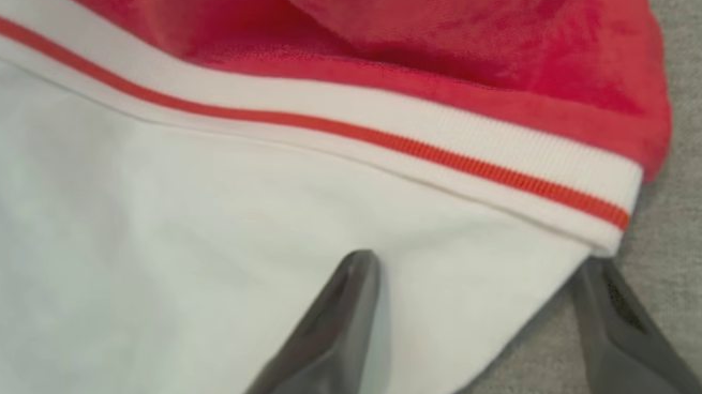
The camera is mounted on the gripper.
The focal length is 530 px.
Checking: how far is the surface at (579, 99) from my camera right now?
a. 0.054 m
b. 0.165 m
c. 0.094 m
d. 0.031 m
c

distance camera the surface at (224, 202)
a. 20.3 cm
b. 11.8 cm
b

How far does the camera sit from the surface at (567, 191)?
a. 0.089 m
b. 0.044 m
a

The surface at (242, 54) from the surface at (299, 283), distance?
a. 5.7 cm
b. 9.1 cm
a

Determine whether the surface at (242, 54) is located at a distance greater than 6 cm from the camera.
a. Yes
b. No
a

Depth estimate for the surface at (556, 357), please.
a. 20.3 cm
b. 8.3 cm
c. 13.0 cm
b

